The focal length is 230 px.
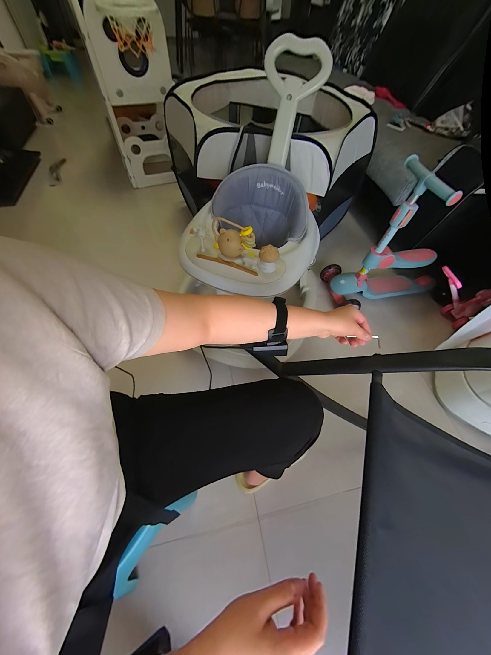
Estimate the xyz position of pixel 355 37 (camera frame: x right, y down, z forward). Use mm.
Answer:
(841, -2207, 1771)

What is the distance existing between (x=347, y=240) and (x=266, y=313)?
4.045 ft

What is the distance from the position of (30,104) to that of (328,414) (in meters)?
2.75

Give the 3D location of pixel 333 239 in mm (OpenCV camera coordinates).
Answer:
(535, -535, 1418)

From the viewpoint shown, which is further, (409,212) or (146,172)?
(146,172)

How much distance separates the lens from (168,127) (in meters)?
1.16

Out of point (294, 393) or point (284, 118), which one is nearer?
point (294, 393)

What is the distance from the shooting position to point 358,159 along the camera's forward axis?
1.08m

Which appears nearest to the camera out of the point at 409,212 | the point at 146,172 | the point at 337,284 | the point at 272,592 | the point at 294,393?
the point at 272,592

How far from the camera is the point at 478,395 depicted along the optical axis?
0.78 metres

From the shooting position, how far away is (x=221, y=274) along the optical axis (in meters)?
0.66

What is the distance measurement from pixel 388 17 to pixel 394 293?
6.684 feet

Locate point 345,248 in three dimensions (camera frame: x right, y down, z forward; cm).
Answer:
(59.3, -46.8, 137.1)

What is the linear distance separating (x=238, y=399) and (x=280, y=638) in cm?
29.4

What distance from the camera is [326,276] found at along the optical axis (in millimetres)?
1185

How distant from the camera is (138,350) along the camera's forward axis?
0.858 feet

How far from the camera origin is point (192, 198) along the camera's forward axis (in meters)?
1.46

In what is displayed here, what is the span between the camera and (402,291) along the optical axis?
45.56 inches

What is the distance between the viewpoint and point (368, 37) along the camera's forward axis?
5.642 feet

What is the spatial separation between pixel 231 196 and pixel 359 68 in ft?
6.92

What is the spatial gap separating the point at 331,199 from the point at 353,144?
20.8cm

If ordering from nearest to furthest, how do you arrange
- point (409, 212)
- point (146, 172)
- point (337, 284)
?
point (409, 212), point (337, 284), point (146, 172)

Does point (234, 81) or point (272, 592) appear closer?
point (272, 592)
